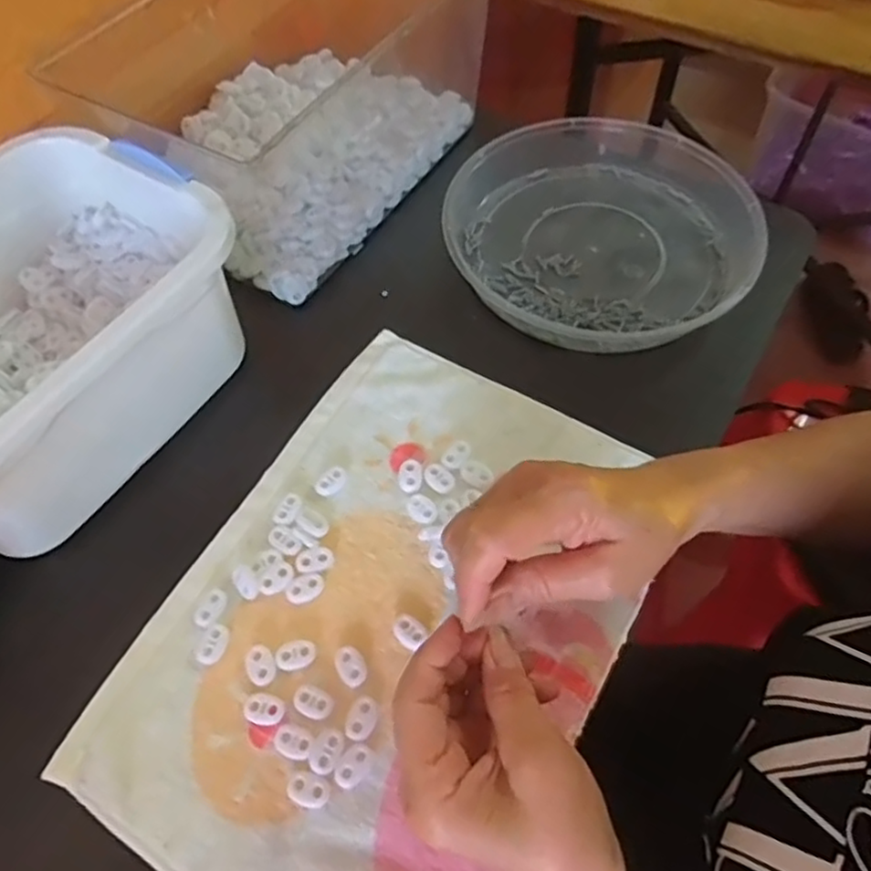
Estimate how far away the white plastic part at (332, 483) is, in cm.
42.5
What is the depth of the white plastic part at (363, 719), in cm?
35.3
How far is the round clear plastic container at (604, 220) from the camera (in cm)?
52.2
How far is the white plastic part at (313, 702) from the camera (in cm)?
36.0
